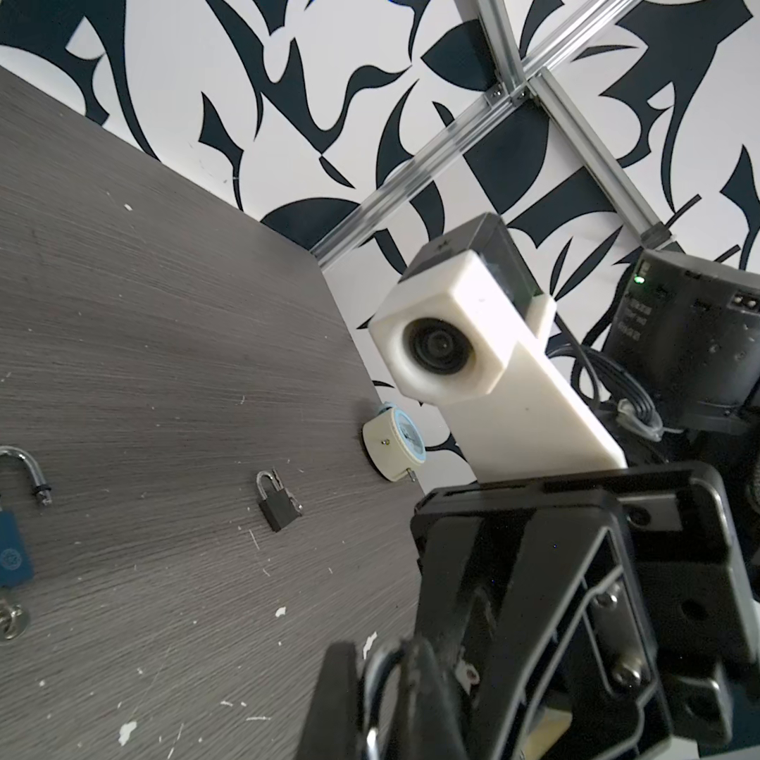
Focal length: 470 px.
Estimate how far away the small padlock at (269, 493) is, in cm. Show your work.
Real span: about 5.1 cm
Edge pixels: (257, 475), (290, 523)
Apparent span = sqrt((290 - 257)^2 + (523 - 475)^2) = 58 px
Depth = focal length * real span / apparent span = 470 * 5.1 / 58 = 41.3 cm
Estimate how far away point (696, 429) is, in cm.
18.4
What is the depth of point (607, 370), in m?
0.197
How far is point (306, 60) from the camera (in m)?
0.591
